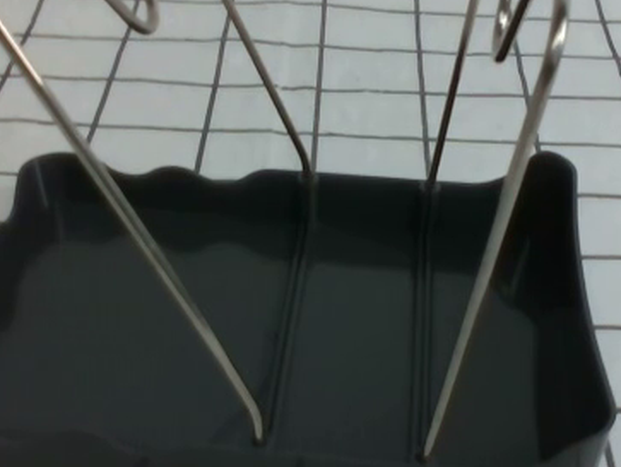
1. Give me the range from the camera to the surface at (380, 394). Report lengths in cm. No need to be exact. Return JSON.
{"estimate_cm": 34}
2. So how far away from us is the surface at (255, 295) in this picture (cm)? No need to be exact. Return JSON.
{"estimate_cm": 38}
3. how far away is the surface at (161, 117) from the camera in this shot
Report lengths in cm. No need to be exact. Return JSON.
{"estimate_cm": 47}
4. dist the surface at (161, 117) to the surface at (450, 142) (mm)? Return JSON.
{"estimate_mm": 129}
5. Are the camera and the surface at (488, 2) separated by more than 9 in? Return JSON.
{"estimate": true}
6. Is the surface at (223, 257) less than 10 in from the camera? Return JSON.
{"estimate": false}
